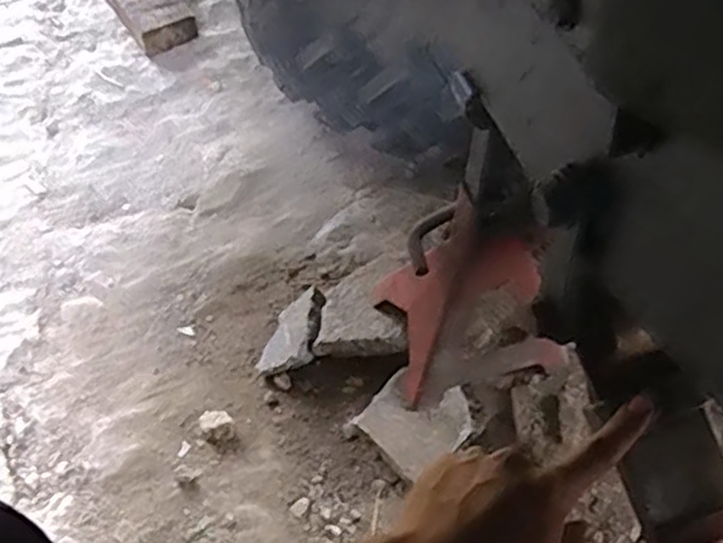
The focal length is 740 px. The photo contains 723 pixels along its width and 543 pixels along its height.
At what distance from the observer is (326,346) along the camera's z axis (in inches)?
32.76

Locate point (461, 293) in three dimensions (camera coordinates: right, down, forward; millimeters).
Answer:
(95, 21, 708)

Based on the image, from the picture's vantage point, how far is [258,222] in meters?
1.005

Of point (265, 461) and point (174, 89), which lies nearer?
point (265, 461)

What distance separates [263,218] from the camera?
100.8 cm

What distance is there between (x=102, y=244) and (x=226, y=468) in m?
0.373

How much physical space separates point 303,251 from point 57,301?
12.41 inches

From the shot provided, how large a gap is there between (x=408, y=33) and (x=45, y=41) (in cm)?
74.1

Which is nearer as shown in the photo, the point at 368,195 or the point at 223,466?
the point at 223,466

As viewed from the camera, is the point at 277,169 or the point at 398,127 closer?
the point at 398,127

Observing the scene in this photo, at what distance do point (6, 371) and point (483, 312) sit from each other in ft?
1.852

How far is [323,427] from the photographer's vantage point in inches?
32.03

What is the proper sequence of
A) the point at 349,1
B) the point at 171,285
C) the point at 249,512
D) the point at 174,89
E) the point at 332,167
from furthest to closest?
the point at 174,89 → the point at 332,167 → the point at 171,285 → the point at 349,1 → the point at 249,512

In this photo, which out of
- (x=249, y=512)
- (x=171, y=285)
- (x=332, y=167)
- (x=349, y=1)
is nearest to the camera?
(x=249, y=512)

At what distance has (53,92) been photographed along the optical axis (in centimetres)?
118.9

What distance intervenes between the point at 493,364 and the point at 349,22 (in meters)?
0.419

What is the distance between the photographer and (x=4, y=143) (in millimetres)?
1114

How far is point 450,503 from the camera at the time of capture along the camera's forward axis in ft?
1.330

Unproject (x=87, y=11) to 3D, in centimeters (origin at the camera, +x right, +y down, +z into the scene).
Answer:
(-47.7, -45.4, 129.9)

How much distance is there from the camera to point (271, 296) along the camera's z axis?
926mm

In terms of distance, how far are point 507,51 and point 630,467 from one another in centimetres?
26.7

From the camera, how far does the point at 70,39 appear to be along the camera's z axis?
1270mm

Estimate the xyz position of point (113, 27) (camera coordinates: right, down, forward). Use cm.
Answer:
(-42.1, -41.5, 126.4)
